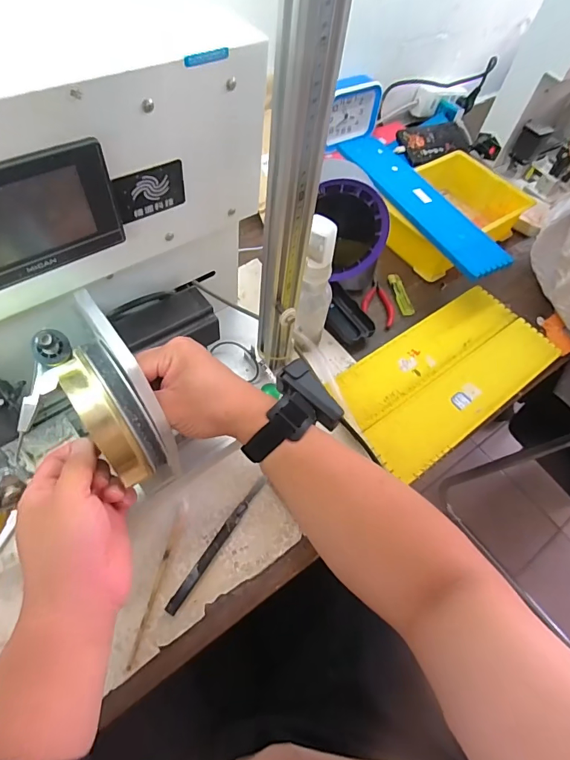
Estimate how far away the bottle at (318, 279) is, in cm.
50.2
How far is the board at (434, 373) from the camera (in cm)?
58.5
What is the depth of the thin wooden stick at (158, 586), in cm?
42.4
